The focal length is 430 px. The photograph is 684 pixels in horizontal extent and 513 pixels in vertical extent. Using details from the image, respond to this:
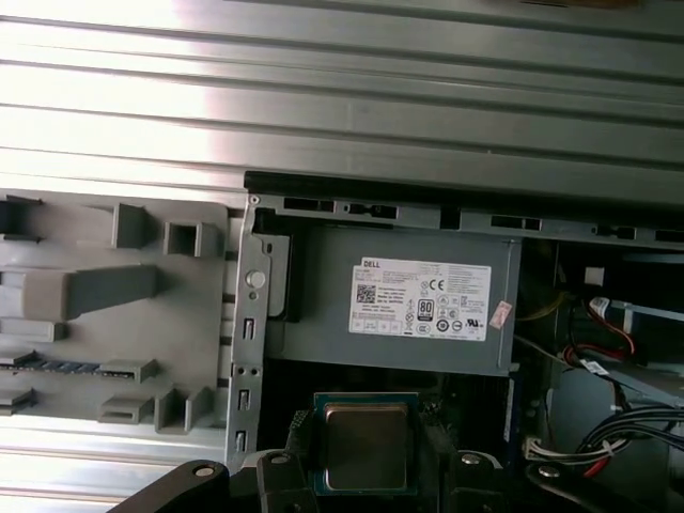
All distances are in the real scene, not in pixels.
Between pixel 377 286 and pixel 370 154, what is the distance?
0.193 metres

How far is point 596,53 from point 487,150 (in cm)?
13.7

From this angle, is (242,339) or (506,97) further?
(506,97)

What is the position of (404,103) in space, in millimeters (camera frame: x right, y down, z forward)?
(59, -148, 392)

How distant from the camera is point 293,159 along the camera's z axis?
39.2 cm

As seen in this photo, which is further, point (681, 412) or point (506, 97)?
point (506, 97)

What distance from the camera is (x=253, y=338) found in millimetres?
223

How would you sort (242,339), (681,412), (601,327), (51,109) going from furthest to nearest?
(51,109) > (601,327) > (681,412) > (242,339)

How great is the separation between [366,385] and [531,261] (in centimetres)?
18.9

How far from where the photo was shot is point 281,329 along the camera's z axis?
0.774 ft

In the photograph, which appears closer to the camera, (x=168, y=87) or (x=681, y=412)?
(x=681, y=412)

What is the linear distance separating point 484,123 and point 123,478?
0.476 metres

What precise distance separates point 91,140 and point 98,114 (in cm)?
2.5

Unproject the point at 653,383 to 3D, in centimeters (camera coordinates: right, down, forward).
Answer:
(20.4, 7.9, 27.2)

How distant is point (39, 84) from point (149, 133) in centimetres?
11.1

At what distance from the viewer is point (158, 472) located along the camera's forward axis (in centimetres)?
39.5

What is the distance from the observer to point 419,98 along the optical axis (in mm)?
392

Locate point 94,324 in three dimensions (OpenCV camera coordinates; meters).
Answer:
(-0.226, 0.057, 0.386)

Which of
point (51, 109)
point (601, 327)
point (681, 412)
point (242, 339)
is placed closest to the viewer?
point (242, 339)

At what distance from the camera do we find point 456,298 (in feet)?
0.781

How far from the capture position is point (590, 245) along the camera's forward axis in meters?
0.238

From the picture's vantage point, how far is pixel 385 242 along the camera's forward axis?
9.30 inches

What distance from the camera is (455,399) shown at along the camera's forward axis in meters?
0.382
